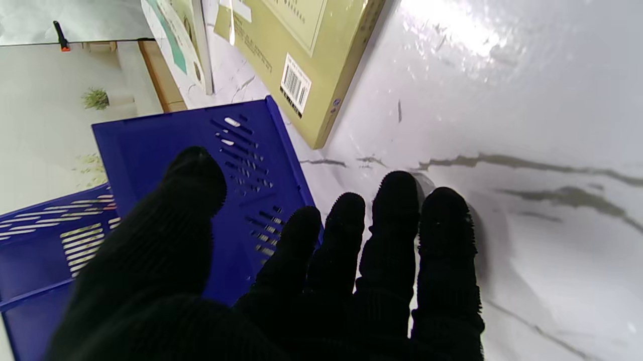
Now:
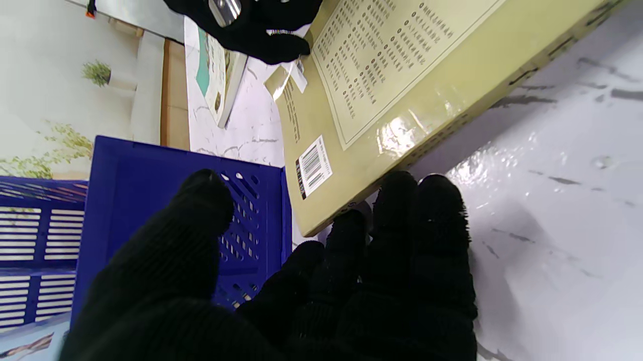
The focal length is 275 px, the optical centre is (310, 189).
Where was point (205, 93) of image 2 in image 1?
[186, 71]
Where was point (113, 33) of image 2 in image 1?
[92, 57]
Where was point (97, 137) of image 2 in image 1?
[93, 126]
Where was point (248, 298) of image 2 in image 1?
[277, 220]
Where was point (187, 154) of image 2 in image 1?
[173, 115]
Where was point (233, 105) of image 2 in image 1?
[211, 69]
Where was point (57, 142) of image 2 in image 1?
[92, 172]
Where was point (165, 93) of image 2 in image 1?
[160, 93]
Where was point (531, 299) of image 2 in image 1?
[492, 89]
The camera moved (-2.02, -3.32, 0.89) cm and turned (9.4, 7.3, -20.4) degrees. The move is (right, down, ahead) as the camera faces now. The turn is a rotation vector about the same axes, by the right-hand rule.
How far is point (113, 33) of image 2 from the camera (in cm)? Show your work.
In image 1: (92, 57)
Lens distortion: small
With the camera's turn undone = (92, 57) rotated by (-9.4, -7.3, 20.4) degrees = (108, 25)
Shift in y = 25 - 33 = -8 px, too small to triangulate
Depth ≈ 84.5 cm
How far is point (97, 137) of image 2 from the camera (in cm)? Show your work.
In image 1: (93, 126)
Lens distortion: small
With the camera's turn undone = (93, 126) rotated by (-9.4, -7.3, 20.4) degrees = (75, 85)
Shift in y = 85 - 137 = -52 px
Pixels from centre = 85 - 189 = -104 px
Depth = (focal length · move down - pixels from centre · move ahead) / shift = (275 · (-3.32) - (-104) · 0.89) / (-52) = (-913 - (-92.56)) / (-52) = -820.44 / (-52) = 15.8 cm
